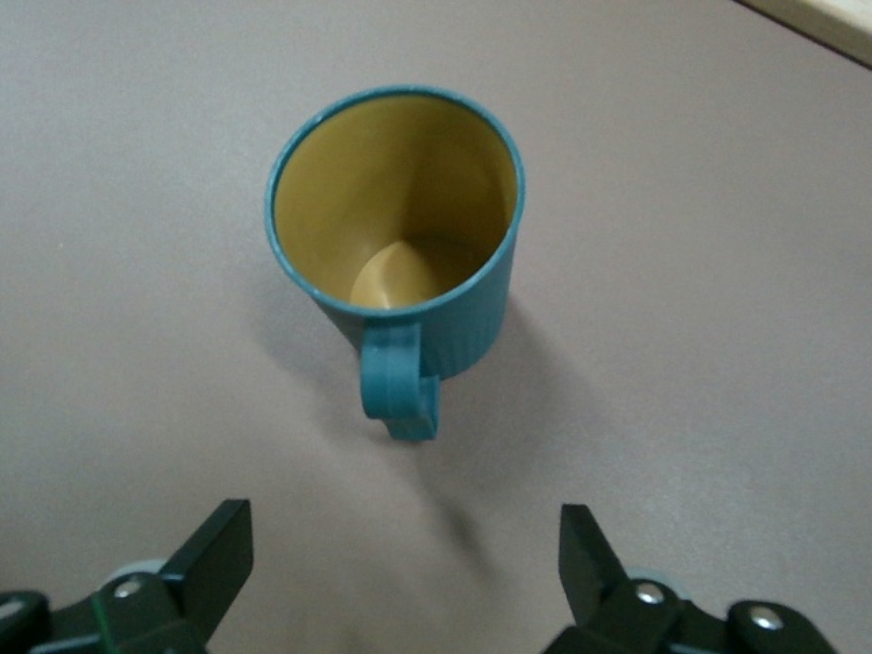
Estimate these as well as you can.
lateral and vertical end effector move to the cup: left by 1.0 cm, up by 11.3 cm
the cup forward separation from the fingertips along the tool axis: 8.4 cm
